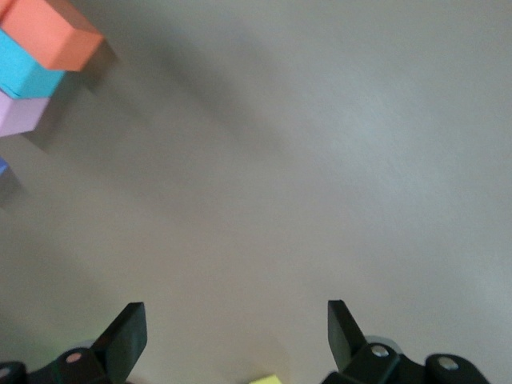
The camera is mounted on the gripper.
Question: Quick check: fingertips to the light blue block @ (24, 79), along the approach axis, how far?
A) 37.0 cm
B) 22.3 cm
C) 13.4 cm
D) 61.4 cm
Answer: B)

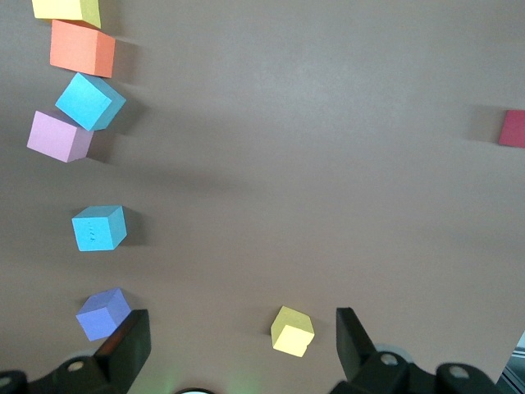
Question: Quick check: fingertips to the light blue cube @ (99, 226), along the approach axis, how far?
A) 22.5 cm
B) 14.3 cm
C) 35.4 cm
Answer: C)

